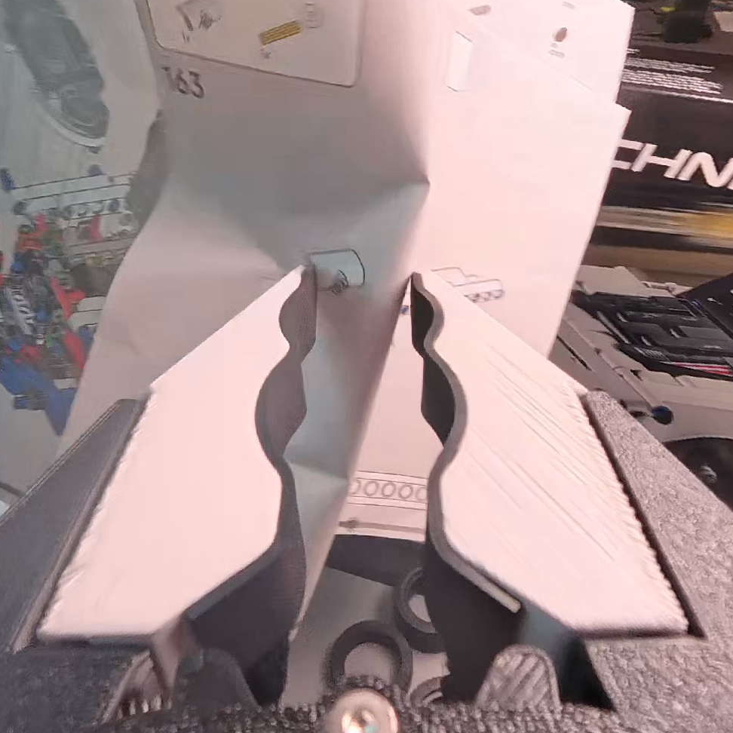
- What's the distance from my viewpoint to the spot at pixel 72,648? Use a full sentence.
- From the viewpoint of this photo, the spot at pixel 72,648 is 6.3 centimeters away.
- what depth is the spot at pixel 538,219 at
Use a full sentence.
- The z-distance from the camera to the spot at pixel 538,219 is 19.9 centimeters.
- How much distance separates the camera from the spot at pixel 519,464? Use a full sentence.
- The spot at pixel 519,464 lies at roughly 8.3 centimeters from the camera.
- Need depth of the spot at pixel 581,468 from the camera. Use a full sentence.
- From the lens, the spot at pixel 581,468 is about 8.3 centimeters away.
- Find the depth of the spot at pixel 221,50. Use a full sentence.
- Relative to the camera, the spot at pixel 221,50 sits at a depth of 13.3 centimeters.
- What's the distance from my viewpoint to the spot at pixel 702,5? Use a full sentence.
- In this image, the depth of the spot at pixel 702,5 is roughly 24.9 centimeters.
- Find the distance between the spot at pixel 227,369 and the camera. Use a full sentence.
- The estimated depth of the spot at pixel 227,369 from the camera is 10.1 centimeters.
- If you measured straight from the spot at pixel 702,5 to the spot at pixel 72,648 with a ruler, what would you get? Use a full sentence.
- The estimated distance from the spot at pixel 72,648 to the spot at pixel 702,5 is 31.3 centimeters.
